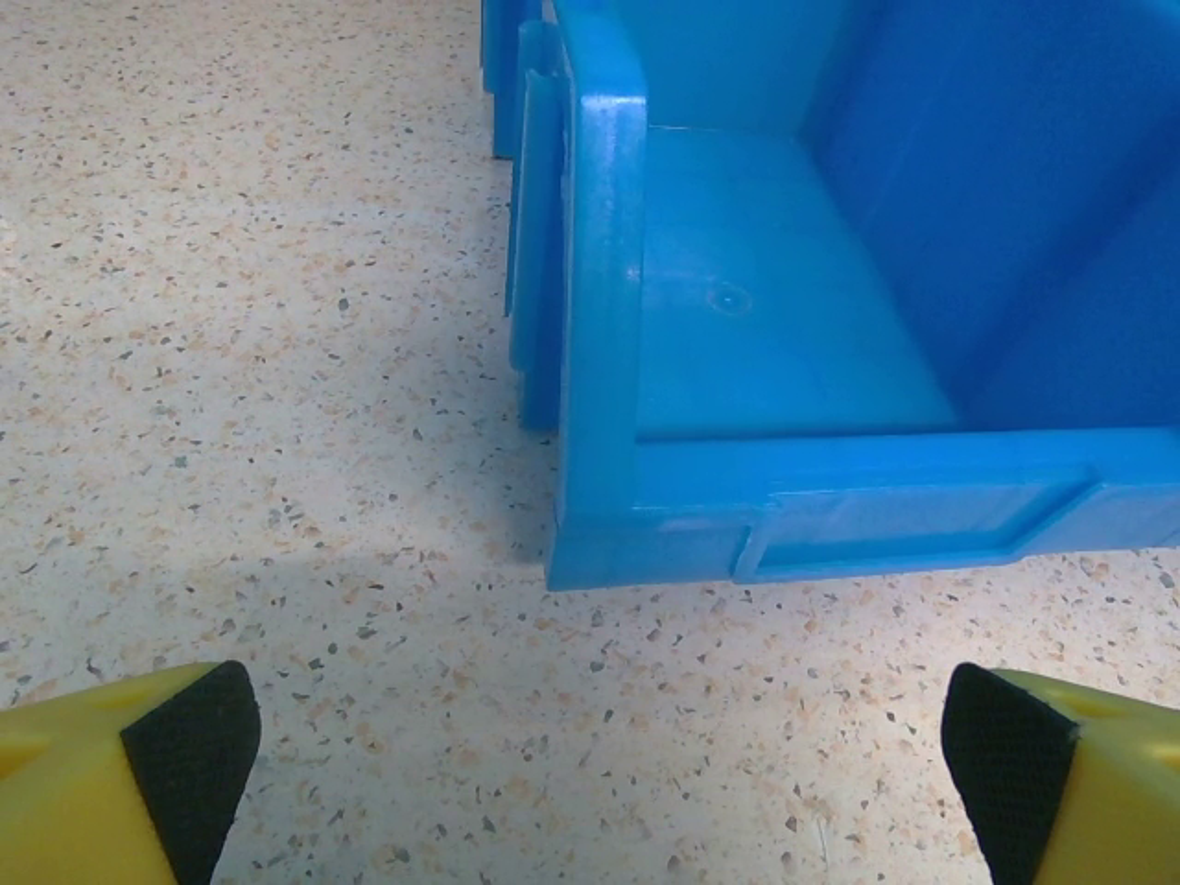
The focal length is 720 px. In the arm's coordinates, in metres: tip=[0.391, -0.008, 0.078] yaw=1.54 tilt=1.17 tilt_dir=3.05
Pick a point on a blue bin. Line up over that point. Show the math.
Blue bin: at (845, 249)
Spot straight below the gripper: (550, 821)
Gap right in the image ≈ 0.101 m
Gap up in the image ≈ 0.198 m
Image right, in the arm's axes = (cos(yaw), sin(yaw)) = (cos(1.54), sin(1.54)) = (0.031, 1.000)
Image up, in the arm's axes = (-sin(yaw), cos(yaw)) = (-1.000, 0.031)
Move = gap right × image right + gap up × image up = 0.101 × (0.031, 1.000) + 0.198 × (-1.000, 0.031) = (-0.195, 0.107) m
New position = tip + move = (0.391, -0.008) + (-0.195, 0.107) = (0.196, 0.099) m
Length of the move = √((-0.195)² + 0.107²) = 0.222 m
Lined up already (within 0.02 m)? 0.222 ≥ 0.02, so no
